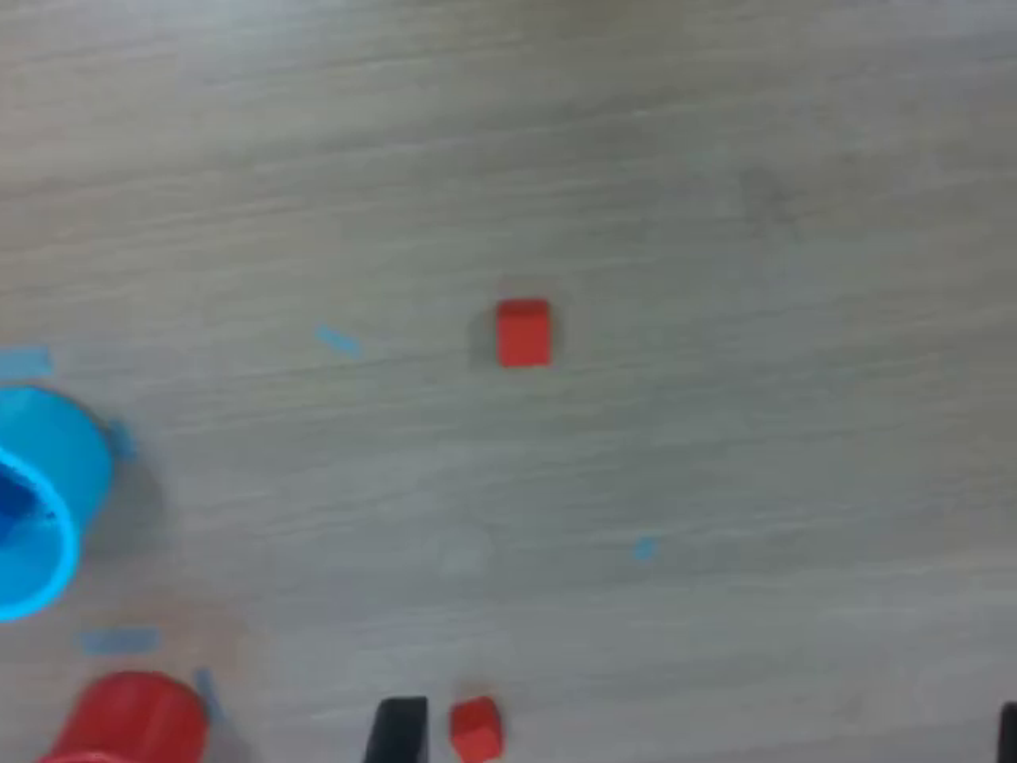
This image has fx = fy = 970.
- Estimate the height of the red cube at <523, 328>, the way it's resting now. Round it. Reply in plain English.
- Its top is 3 cm up.
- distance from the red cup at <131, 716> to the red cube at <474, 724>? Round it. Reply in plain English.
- It comes to 19 cm.
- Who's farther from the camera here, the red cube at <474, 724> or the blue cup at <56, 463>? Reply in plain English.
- The red cube is the more distant one.
